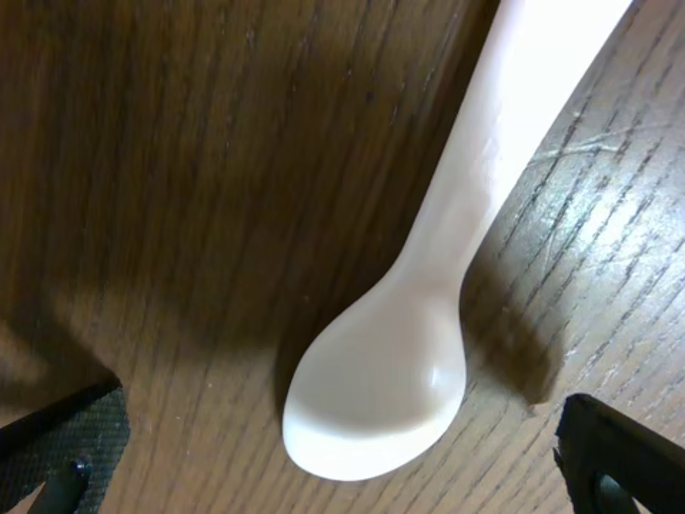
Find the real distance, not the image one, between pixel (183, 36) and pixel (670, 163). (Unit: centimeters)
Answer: 8.1 centimeters
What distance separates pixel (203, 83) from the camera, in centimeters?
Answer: 6.9 centimeters
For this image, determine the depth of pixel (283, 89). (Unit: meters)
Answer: 0.070 meters
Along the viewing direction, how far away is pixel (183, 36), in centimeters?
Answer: 6.6 centimeters
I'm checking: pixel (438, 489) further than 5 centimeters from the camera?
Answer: Yes
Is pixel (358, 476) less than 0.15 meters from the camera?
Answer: Yes
